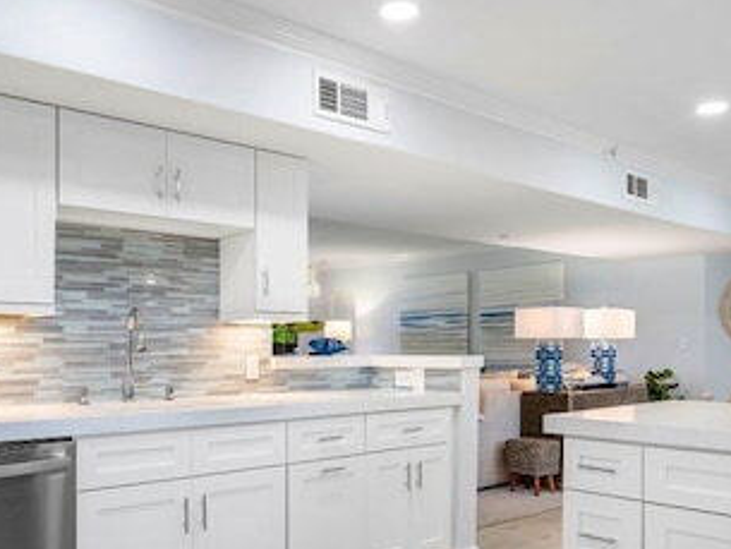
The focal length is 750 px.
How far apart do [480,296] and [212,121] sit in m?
7.24

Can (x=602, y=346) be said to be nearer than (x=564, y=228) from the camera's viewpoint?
No

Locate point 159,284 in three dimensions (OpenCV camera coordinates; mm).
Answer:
(-986, 51, 3515)

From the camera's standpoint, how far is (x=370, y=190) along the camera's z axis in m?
4.46

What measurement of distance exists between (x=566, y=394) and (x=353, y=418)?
3381 mm

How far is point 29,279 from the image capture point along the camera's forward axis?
2721 millimetres

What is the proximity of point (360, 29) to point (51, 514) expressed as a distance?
7.21 feet

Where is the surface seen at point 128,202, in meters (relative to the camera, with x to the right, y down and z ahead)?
(-0.96, -0.29, 3.01)

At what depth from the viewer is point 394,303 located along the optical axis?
36.3 ft

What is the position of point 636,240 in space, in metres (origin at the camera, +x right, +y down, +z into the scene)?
(2.32, -0.27, 6.59)

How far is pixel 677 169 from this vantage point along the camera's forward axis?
5.53m

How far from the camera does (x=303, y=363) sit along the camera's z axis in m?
4.00

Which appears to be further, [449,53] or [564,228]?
[564,228]

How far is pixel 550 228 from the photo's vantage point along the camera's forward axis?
585cm

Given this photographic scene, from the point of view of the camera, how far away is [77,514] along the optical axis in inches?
96.3

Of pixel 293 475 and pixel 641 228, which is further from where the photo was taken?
pixel 641 228

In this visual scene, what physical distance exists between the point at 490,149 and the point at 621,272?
196 inches

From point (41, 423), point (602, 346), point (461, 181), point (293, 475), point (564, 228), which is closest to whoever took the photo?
point (41, 423)

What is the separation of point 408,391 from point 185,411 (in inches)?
58.4

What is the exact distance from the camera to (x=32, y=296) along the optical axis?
8.93 feet

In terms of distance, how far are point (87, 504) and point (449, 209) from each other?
3259 millimetres

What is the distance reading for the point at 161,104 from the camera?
2.83 m

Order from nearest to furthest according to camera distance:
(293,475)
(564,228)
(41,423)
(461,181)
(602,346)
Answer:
(41,423), (293,475), (461,181), (564,228), (602,346)
